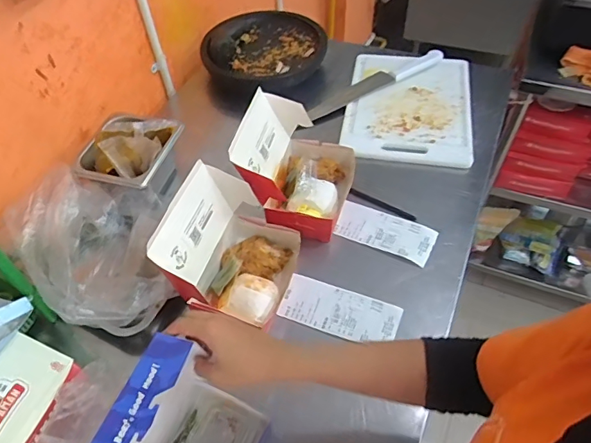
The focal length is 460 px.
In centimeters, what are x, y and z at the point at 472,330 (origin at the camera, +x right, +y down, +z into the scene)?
(65.0, 40.4, 175.8)

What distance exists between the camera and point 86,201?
76.3 centimetres

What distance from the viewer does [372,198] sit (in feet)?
2.769

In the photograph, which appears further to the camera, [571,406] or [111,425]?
[111,425]

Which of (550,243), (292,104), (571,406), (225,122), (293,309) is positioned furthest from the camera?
(550,243)

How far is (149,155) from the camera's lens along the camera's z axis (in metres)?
0.771

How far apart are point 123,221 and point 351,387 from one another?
0.480 meters

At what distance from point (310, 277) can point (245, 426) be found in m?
0.254

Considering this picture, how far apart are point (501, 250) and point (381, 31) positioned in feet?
4.828

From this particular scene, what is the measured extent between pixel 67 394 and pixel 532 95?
1122 millimetres

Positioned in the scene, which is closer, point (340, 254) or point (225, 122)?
point (340, 254)

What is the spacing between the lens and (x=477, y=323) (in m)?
1.768

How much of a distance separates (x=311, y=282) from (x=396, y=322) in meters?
0.140

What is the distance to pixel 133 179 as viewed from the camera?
0.756 metres

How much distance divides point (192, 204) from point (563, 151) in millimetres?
1018

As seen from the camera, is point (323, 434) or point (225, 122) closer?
point (323, 434)

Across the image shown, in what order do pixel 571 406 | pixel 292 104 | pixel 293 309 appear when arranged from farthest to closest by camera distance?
pixel 292 104 > pixel 293 309 > pixel 571 406

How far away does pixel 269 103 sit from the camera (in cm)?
80.1

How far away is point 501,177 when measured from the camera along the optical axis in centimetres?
132.1

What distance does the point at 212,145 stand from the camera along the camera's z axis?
1008mm

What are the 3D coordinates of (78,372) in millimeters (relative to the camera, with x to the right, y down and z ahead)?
(-293, 204, 599)

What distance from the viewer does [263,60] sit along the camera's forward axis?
1085mm

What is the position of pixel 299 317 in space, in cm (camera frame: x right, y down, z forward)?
(0.5, 14.5, 69.6)
